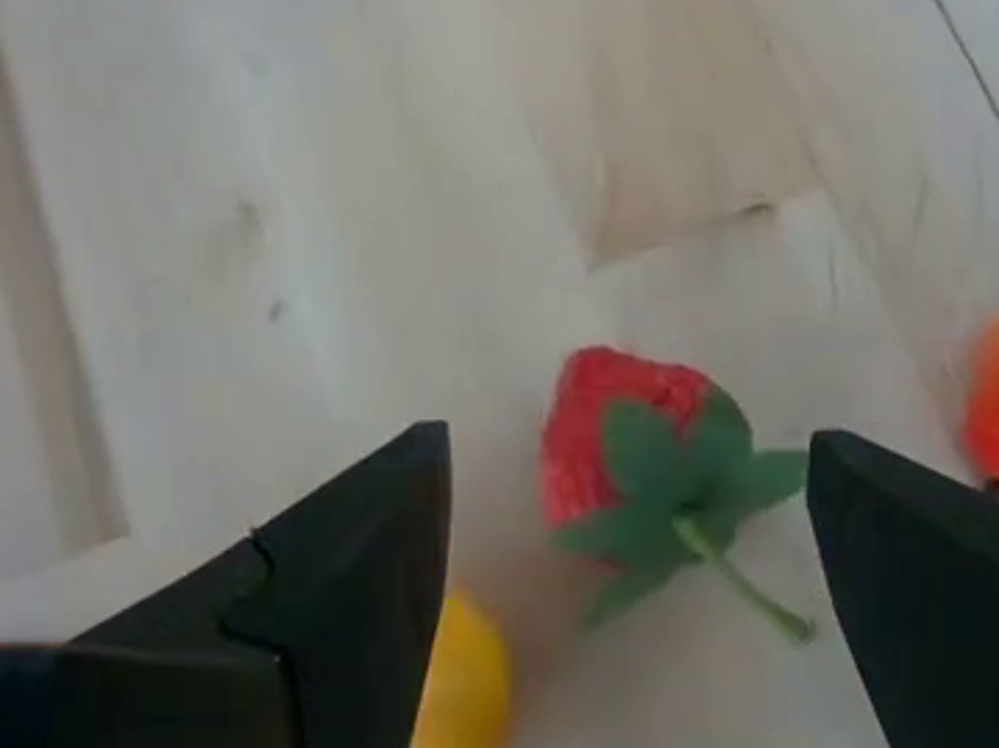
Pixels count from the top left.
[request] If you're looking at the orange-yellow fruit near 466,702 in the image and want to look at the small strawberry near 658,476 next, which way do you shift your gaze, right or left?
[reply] Right.
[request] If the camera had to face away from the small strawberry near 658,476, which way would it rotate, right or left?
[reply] Left.
